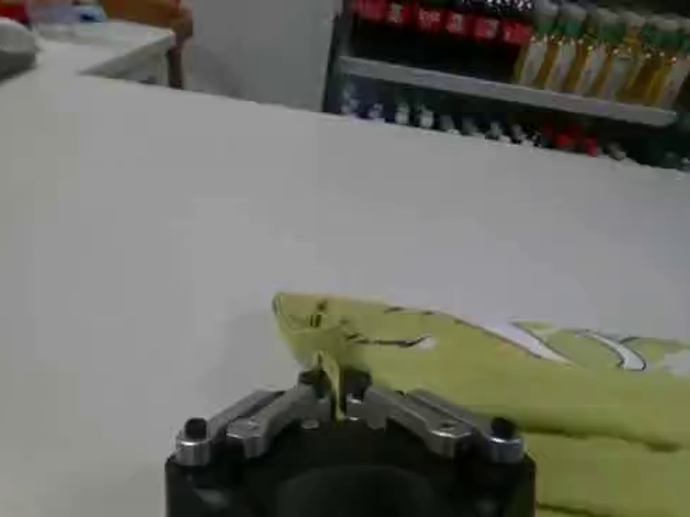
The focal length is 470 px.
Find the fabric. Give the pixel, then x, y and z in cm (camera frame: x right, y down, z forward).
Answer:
(530, 380), at (9.5, 6.3, 24.6)

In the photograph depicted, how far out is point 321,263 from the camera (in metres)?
0.318

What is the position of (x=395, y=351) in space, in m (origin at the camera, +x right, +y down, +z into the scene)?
(0.026, 0.049, 0.243)

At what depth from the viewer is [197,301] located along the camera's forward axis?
0.264 metres

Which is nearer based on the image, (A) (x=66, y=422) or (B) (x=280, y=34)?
(A) (x=66, y=422)

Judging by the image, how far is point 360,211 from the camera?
390mm

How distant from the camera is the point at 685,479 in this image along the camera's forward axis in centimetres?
21.6

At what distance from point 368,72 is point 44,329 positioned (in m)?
1.161

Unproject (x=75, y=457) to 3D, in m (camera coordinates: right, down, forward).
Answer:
(-0.108, 0.079, 0.174)

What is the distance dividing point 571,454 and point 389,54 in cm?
121.2

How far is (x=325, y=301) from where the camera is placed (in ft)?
0.885

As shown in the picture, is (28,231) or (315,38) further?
(315,38)

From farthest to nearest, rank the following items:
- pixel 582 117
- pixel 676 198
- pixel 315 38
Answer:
pixel 315 38, pixel 582 117, pixel 676 198

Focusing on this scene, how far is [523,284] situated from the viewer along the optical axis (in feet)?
1.115

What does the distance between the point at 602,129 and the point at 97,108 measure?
4.827 feet

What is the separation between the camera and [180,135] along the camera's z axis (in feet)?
1.513

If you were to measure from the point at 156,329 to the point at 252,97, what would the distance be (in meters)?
1.774

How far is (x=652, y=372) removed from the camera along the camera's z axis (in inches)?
10.72
